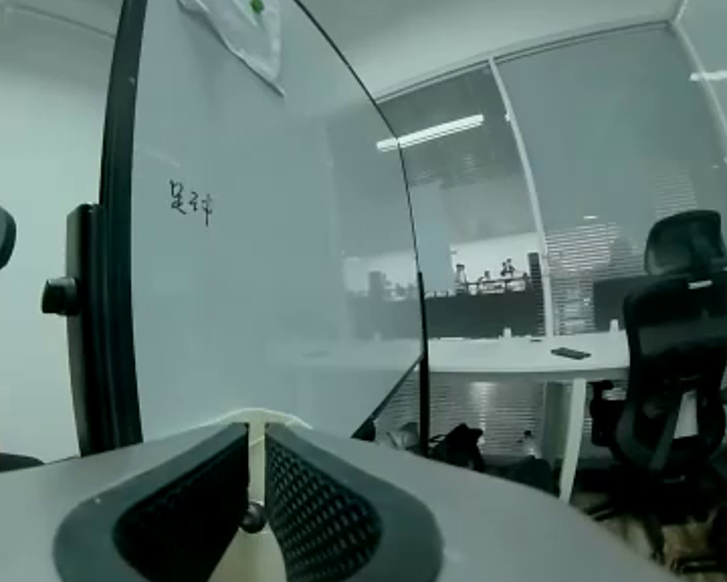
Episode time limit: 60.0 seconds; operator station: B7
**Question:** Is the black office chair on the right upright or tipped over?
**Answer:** Upright

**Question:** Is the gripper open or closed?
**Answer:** Nearly closed, with a small gap

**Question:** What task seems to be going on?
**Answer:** Unclear, possibly wiping the board

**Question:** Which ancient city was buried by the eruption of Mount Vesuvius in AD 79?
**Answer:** Pompeii

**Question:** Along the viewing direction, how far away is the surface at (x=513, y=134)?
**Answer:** 67.0 inches.

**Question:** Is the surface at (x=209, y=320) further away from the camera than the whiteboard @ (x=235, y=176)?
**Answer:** Nope.

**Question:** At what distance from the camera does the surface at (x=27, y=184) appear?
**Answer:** 40.1 inches.

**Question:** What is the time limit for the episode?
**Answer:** 60.0 seconds

